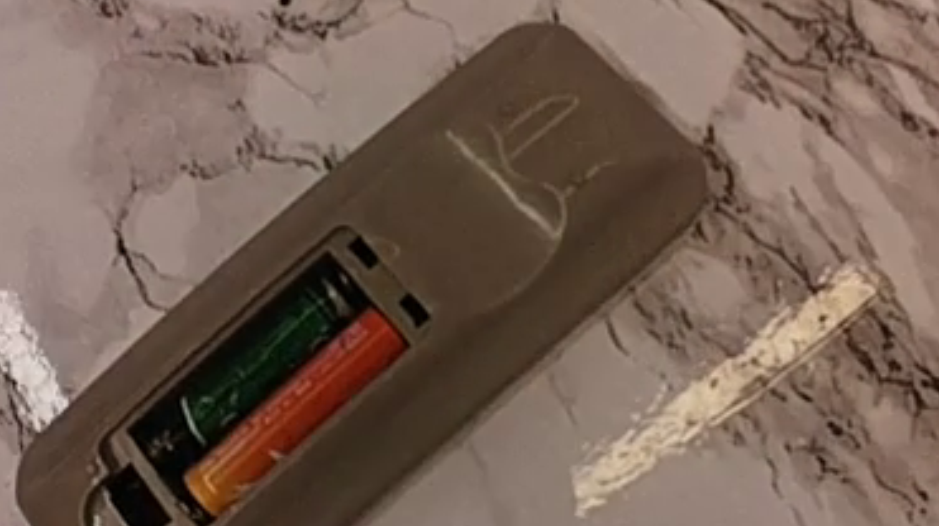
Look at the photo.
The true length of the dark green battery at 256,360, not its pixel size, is 4.4 cm.
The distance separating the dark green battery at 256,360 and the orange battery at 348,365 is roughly 1.5 cm.
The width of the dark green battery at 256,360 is 1.1 cm.
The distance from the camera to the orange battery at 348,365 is 13.6 cm.
